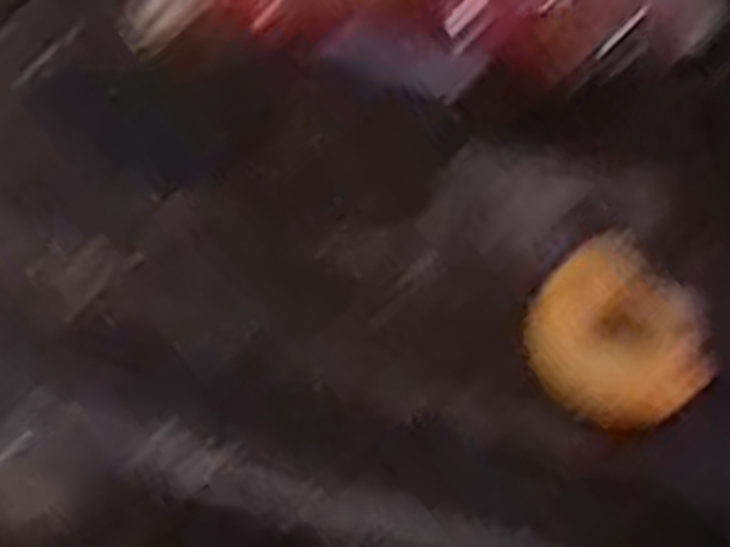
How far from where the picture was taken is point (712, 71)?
22.95 inches

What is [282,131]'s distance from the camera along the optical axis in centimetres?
60.5

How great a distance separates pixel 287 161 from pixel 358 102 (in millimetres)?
43

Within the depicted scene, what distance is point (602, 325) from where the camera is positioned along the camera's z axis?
0.509m

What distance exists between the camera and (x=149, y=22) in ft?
2.007

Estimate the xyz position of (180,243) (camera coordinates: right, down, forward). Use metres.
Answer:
(-0.084, -0.015, 0.618)

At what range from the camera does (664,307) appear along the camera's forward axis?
1.675 feet

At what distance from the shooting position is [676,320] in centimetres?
50.7

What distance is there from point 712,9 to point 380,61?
0.511ft

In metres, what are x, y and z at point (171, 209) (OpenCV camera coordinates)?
(-0.087, -0.030, 0.616)

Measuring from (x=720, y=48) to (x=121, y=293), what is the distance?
11.76 inches

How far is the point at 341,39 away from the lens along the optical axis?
590mm

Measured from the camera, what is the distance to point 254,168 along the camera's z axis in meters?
0.612

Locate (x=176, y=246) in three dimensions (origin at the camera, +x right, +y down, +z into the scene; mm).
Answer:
(-85, -13, 619)

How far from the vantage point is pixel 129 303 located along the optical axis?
620 mm

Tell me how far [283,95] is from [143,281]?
108 millimetres
